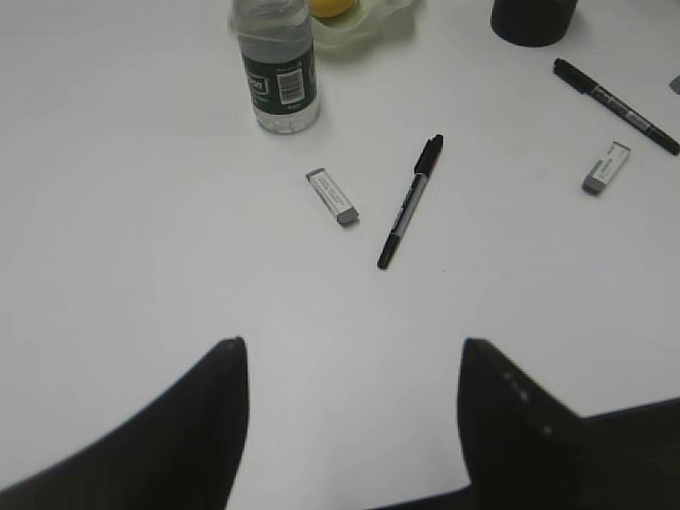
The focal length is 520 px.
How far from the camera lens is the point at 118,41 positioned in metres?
0.55

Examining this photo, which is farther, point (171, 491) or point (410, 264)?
point (410, 264)

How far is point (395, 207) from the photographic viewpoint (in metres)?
0.42

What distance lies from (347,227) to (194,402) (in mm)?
323

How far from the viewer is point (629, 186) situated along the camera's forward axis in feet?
1.39

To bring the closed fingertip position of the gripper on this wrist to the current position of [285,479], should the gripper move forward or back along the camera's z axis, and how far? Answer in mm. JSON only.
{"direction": "forward", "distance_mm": 189}

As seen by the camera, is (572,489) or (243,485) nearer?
(572,489)

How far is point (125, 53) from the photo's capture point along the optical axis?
1.769ft

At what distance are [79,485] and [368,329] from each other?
0.988 ft

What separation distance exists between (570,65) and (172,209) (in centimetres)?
38.2

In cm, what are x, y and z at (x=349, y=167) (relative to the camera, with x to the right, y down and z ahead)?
(0.7, -5.9, 44.3)

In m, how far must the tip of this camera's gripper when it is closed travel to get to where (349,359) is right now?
0.23

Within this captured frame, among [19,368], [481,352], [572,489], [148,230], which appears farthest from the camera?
[148,230]

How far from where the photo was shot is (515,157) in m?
0.44

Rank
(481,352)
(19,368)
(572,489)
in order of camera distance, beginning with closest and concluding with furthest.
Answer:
(572,489)
(481,352)
(19,368)

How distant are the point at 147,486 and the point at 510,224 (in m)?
0.38

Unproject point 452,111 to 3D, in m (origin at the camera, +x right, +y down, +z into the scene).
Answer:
(0.102, -0.114, 0.477)

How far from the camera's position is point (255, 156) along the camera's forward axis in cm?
45.4

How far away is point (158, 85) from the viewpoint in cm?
51.0

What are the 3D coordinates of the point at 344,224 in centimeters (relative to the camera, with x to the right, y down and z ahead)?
(0.4, -0.9, 41.0)

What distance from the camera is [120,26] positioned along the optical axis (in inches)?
22.33

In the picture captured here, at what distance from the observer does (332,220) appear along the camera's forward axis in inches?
16.27

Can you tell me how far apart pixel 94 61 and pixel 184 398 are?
0.54 meters

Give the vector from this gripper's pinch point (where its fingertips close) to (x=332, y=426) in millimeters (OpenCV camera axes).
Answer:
(-7, 87, 205)

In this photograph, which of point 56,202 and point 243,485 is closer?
point 243,485

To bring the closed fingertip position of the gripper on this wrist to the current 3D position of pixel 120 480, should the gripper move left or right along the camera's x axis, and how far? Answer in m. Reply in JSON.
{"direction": "left", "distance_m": 0.030}

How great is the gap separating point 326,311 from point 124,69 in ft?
1.11
